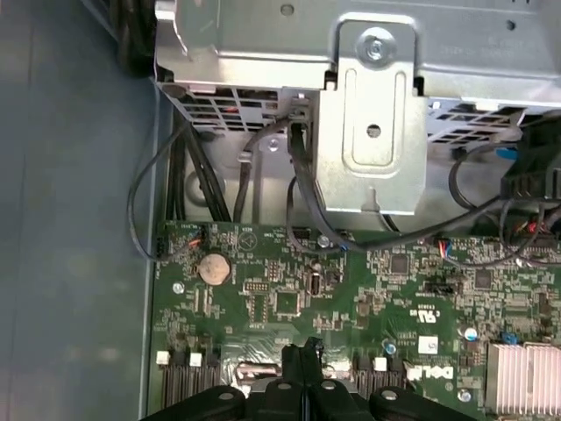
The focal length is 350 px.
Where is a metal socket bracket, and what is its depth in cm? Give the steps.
Location: (369, 135)
Opposite edges: (367, 210), (373, 22)
Apparent span = sqrt((373 - 367)^2 + (210 - 22)^2) = 188 px
True span: about 8.4 cm
Distance from the camera = focal length * true span / apparent span = 350 * 8.4 / 188 = 15.6 cm
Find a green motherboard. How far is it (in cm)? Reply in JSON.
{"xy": [400, 317], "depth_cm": 23.4}
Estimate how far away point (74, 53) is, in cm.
13.5
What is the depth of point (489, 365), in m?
0.23
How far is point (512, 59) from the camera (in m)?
0.15
